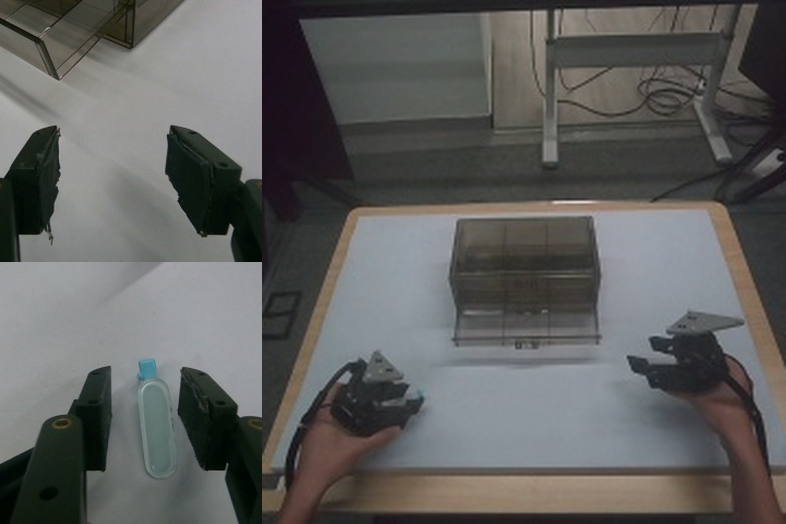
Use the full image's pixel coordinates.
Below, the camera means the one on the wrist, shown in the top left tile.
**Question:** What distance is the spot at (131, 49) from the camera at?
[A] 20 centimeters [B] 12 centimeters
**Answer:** [A] 20 centimeters

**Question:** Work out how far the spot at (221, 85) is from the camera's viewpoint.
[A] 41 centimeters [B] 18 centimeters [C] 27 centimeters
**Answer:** [B] 18 centimeters

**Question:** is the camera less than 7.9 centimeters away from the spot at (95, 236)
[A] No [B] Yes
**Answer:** [A] No

